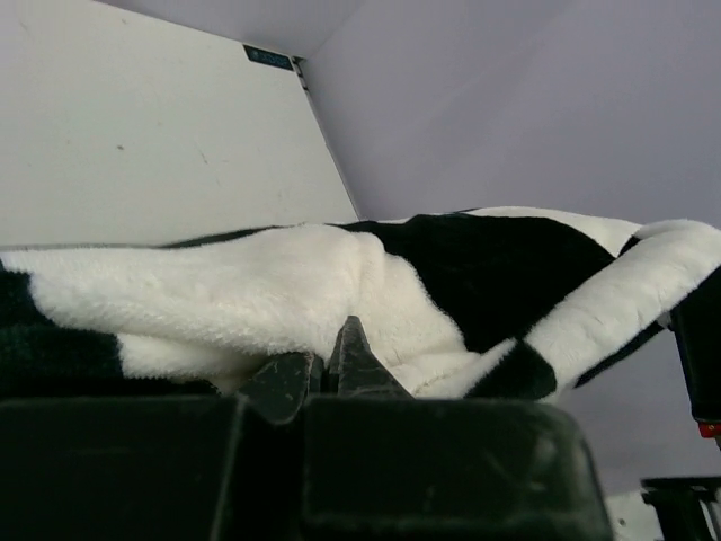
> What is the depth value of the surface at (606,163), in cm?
approximately 60 cm
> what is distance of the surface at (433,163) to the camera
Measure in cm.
approximately 76 cm
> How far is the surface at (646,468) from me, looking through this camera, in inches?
approximately 25 in
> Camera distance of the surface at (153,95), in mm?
approximately 585 mm
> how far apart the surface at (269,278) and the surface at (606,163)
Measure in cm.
approximately 62 cm
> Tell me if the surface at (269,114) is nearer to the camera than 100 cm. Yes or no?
yes
